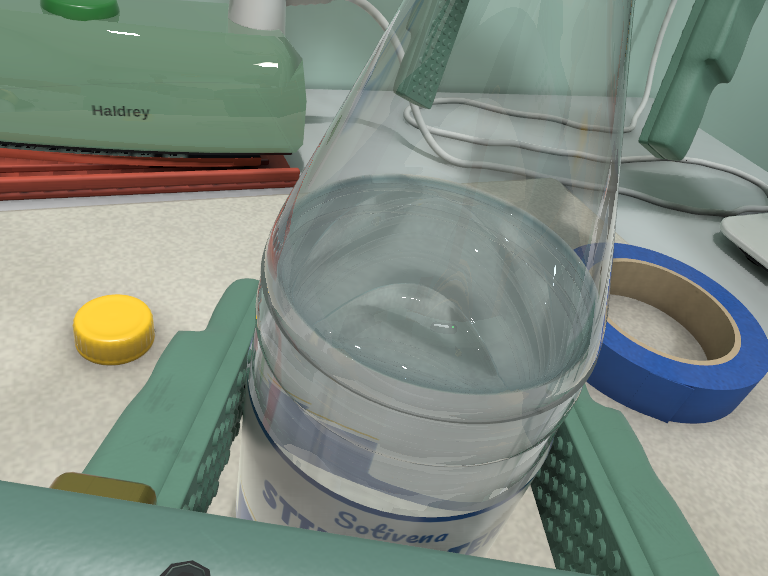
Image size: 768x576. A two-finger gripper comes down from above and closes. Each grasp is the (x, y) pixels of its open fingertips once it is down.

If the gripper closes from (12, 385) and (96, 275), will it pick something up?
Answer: No

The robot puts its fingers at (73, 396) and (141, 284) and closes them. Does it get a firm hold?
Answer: Yes

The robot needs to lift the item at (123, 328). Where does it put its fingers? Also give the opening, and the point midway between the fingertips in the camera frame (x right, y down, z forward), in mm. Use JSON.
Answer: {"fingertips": [[44, 344], [180, 327]], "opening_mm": 53, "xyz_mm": [-114, 20, 258]}

